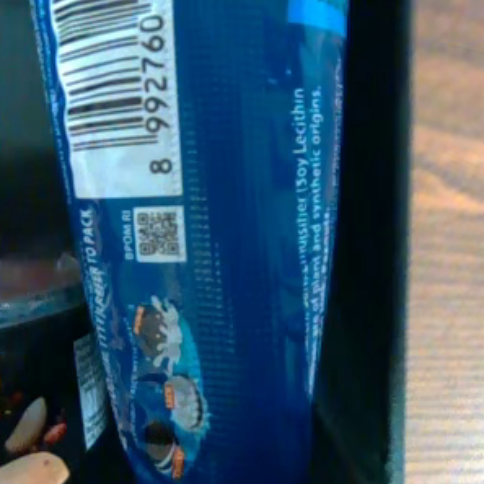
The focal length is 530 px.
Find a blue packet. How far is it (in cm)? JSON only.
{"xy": [189, 25], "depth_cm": 5.6}
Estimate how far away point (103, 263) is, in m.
0.065
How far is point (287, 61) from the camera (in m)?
0.058
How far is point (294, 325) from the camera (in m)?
0.063
